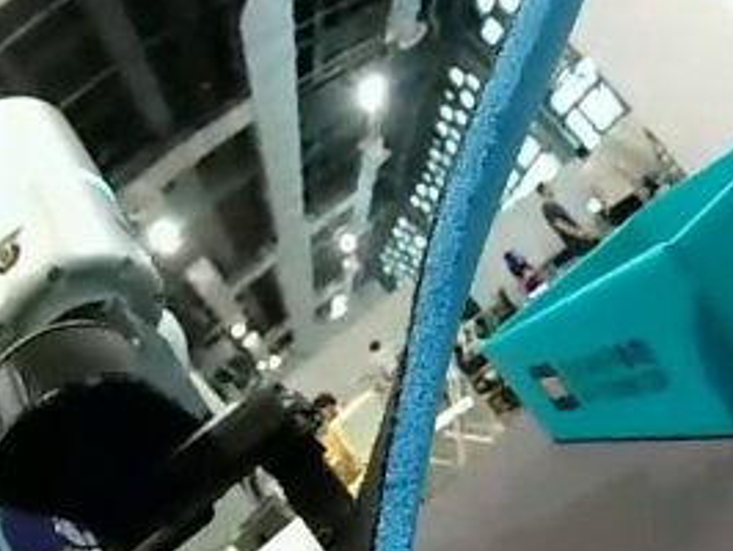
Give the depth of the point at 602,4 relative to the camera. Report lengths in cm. 542.4 centimetres.
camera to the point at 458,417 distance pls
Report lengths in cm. 402.5 centimetres.
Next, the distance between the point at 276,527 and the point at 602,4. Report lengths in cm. 589.2 centimetres.
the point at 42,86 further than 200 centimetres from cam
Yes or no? Yes.
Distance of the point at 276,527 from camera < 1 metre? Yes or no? No.
